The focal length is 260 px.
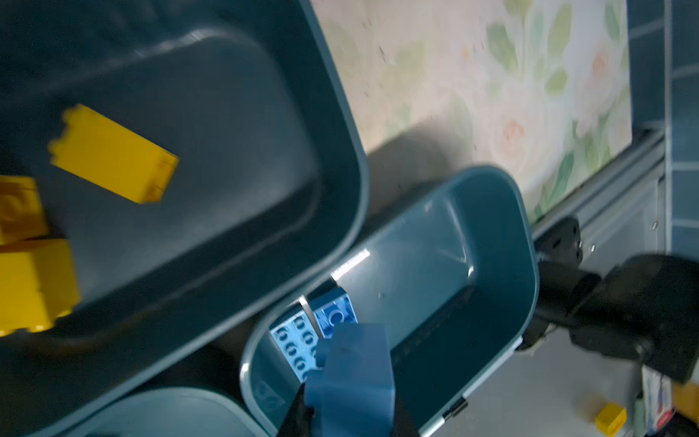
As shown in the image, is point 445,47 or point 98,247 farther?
point 445,47

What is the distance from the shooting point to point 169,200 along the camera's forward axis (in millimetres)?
174

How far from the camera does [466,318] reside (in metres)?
0.264

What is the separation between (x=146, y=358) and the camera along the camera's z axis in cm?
12.7

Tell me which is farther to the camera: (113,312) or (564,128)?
(564,128)

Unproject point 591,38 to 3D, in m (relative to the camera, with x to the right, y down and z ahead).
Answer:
(0.279, -0.192, 0.322)

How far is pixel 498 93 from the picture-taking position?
0.912ft

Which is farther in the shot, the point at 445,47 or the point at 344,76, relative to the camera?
the point at 445,47

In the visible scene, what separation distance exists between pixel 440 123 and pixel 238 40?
178mm

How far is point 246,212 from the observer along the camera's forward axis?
0.634ft

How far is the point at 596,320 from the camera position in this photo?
0.723 ft

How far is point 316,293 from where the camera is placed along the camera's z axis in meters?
0.214

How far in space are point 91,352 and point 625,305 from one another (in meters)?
0.395

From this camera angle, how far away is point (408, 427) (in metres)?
0.061

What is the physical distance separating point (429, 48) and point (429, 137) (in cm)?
6.9

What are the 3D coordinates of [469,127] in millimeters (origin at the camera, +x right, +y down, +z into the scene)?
(120, -84, 269)

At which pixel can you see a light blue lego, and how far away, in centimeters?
(353, 381), 6.2 centimeters

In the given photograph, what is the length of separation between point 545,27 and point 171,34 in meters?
0.347
